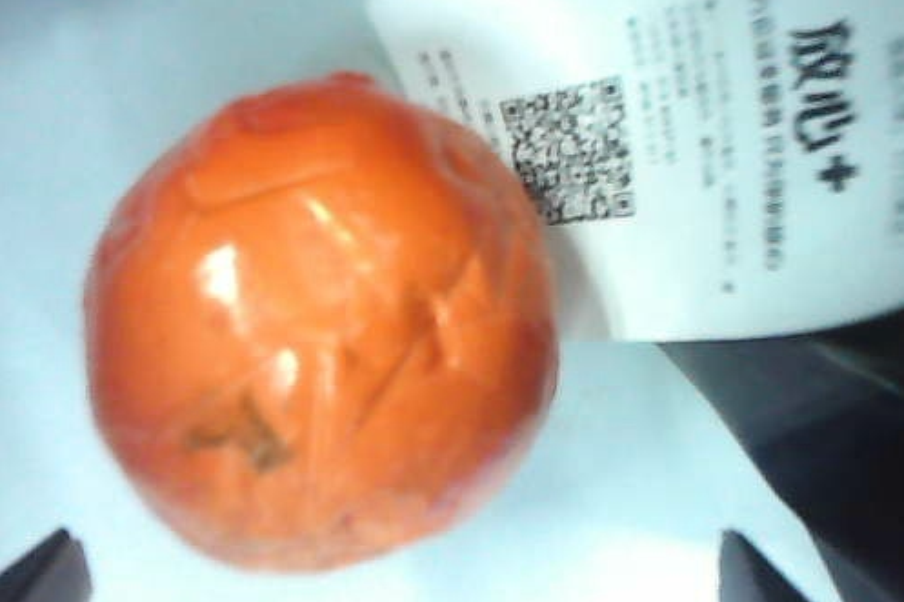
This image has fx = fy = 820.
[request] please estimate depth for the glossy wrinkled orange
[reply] About 0.105 m.
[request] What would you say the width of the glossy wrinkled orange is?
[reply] Roughly 0.068 m.
